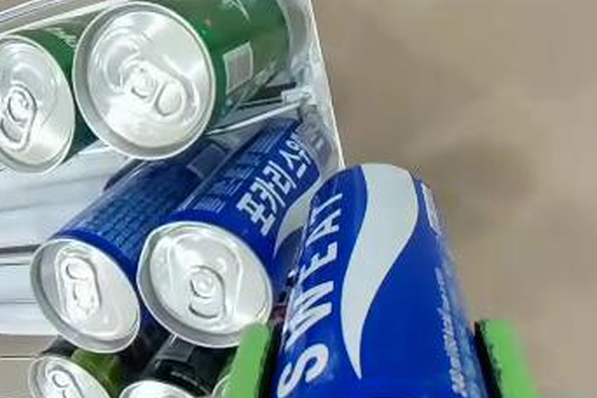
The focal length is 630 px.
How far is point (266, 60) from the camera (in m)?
0.248
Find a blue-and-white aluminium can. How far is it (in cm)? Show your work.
Location: (376, 309)
Edges: (278, 352), (482, 369)
Apparent size = √((482 - 278)² + (369 - 352)²) = 205 px
Actual size ≈ 4.4 cm
Depth = focal length × actual size / apparent size = 630 × 4.4 / 205 = 13.5 cm
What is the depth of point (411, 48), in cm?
32.4
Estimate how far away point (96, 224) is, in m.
0.227
